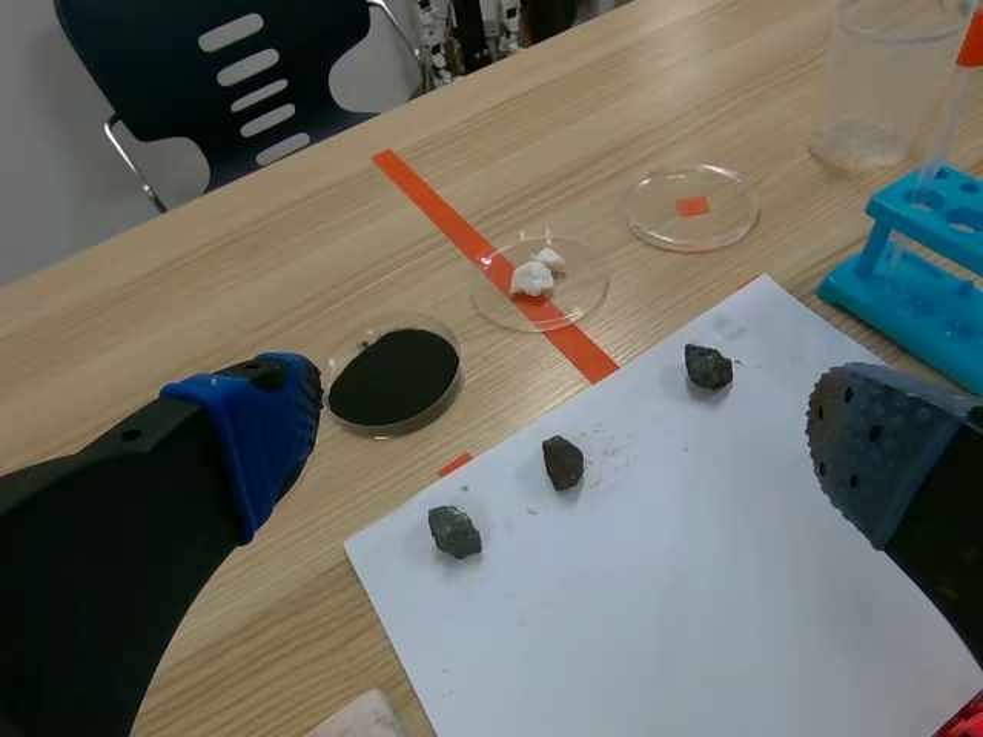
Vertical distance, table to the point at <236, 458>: 20.9 centimeters
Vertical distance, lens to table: 28.1 centimeters
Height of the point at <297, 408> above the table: 20.0 centimeters
